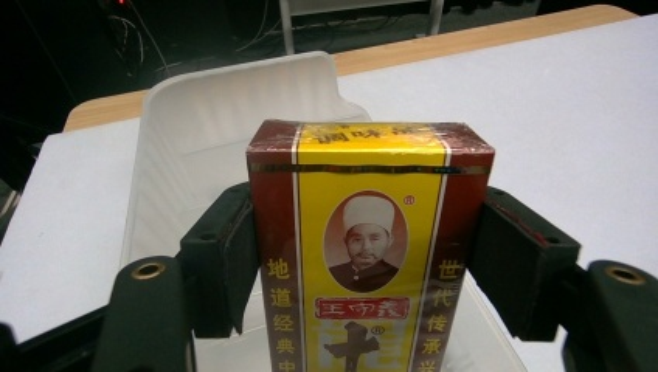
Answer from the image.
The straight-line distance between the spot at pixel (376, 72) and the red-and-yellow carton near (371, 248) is 33.9 cm.
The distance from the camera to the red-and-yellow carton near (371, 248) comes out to 8.6 cm.
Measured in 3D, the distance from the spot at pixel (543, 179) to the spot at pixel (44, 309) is 37.0 cm.
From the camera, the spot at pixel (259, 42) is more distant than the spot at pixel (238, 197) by 161.8 cm.
